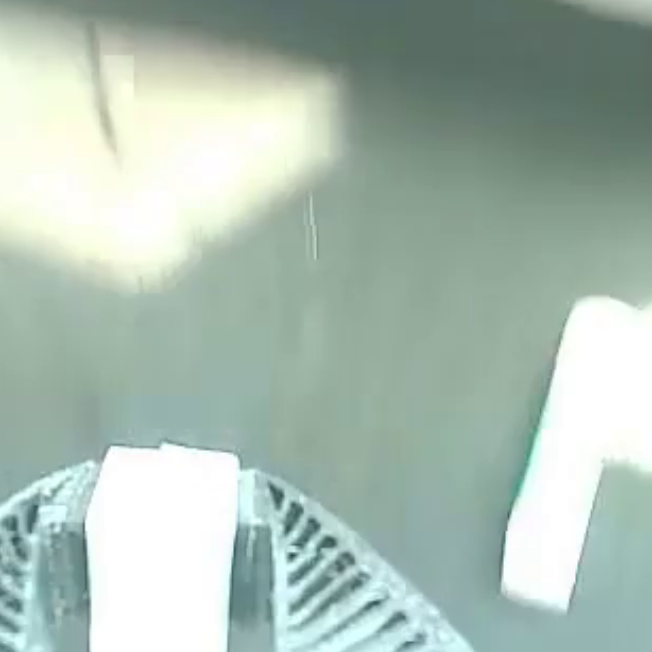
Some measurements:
camera depth of the blurred white block - 12.0 inches
estimated width of the blurred white block - 0.9 inches
the blurred white block length - 4.1 inches
